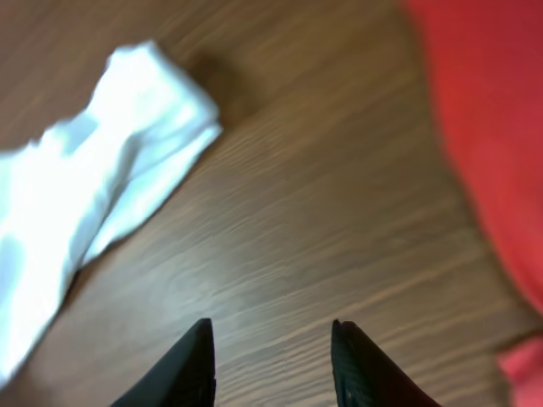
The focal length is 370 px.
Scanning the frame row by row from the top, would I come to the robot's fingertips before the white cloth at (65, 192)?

no

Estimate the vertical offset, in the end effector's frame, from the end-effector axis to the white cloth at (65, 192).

down by 65 mm

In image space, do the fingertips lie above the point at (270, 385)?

yes

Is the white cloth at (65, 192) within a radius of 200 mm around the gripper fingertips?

no

